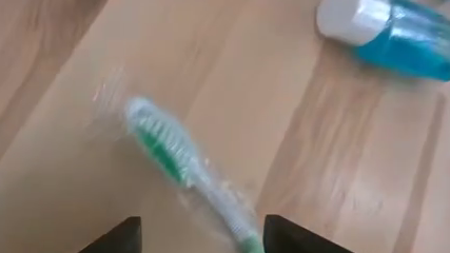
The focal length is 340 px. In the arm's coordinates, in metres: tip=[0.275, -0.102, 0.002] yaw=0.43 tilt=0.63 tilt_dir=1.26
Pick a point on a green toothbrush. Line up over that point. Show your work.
Green toothbrush: at (221, 207)
Going straight down, the gripper lands at: (186, 222)
Offset right in the image ~ 0.015 m
Offset up in the image ~ 0.005 m
Image right, in the arm's axes = (cos(yaw), sin(yaw)) = (cos(0.43), sin(0.43)) = (0.909, 0.417)
Image up, in the arm's axes = (-sin(yaw), cos(yaw)) = (-0.417, 0.909)
Move = offset right * image right + offset up * image up = 0.015 * (0.909, 0.417) + 0.005 * (-0.417, 0.909) = (0.012, 0.011) m
Goal = tip + move = (0.275, -0.102) + (0.012, 0.011) = (0.287, -0.091) m
Distance to move = sqrt(0.012**2 + 0.011**2) = 0.016 m
Lined up before the move (within 0.02 m)? 0.016 < 0.02, so yes
